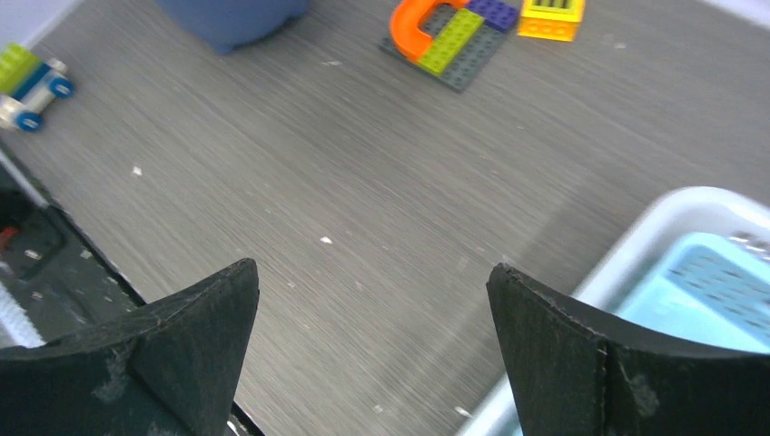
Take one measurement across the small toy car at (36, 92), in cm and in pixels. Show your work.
Physical span ≈ 10.0 cm
Edges: (36, 56), (36, 131)
Apparent span = 131 - 56 = 75 px
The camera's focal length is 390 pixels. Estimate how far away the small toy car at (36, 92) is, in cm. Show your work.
Depth = focal length * physical span / apparent span = 390 * 10.0 / 75 = 52.0 cm
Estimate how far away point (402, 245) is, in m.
0.434
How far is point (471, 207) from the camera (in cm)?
43.5
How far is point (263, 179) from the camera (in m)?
0.481
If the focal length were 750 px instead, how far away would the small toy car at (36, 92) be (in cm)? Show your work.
Depth = focal length * physical span / apparent span = 750 * 10.0 / 75 = 100.0 cm
